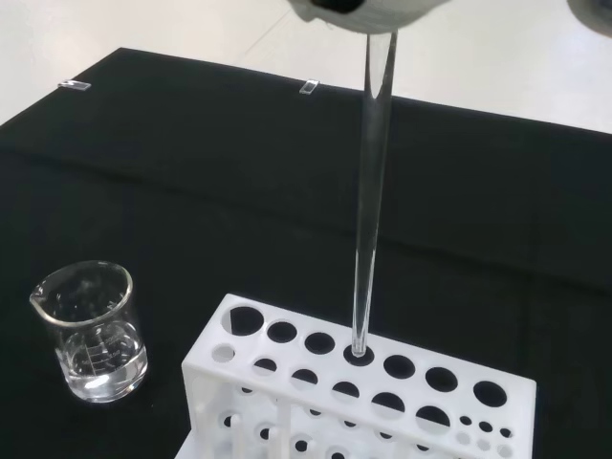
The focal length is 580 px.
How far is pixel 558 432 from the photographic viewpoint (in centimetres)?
46.3

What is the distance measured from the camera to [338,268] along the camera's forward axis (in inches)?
23.75

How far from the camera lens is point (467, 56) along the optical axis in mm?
1028

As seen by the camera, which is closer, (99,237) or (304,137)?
(99,237)

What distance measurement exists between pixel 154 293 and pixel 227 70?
51.2 centimetres

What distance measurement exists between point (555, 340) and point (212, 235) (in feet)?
1.172

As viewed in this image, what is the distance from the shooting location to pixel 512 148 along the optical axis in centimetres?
79.5

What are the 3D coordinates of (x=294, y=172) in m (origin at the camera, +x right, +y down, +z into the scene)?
(-0.019, -0.073, 0.737)

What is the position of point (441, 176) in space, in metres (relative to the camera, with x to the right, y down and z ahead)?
(0.167, -0.068, 0.739)

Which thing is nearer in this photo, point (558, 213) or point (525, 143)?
point (558, 213)

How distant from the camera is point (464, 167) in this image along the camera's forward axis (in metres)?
0.756

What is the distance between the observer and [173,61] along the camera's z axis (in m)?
0.985

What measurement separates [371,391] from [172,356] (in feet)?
0.668

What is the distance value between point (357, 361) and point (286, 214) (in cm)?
28.5

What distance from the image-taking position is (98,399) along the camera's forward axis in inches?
18.46

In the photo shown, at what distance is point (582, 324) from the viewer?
0.553 m

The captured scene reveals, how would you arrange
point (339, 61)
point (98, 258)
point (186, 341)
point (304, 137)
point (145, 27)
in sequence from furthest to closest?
point (145, 27) → point (339, 61) → point (304, 137) → point (98, 258) → point (186, 341)

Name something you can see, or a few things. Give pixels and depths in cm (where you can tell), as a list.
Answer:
- rod (371, 190)
- rack (298, 359): 40.2 cm
